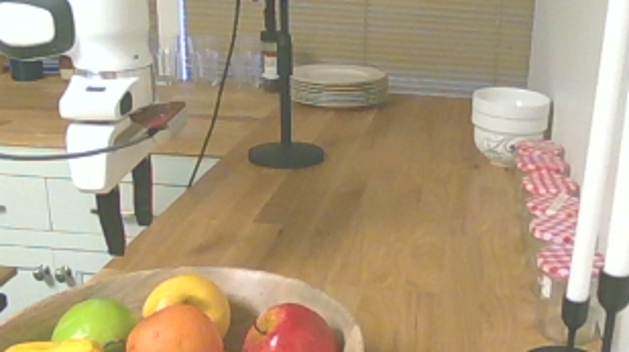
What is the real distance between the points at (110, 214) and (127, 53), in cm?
18.7
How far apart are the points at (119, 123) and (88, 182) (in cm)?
7.2
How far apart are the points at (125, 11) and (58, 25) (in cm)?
7.0
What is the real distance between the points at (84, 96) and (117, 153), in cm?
7.3
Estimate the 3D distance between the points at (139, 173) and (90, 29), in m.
0.213
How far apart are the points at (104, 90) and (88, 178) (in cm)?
9.7
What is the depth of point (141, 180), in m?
1.012
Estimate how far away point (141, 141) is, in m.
0.968
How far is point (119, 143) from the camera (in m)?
0.905
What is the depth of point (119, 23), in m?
0.865
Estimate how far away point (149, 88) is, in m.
0.918
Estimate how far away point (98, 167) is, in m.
0.859
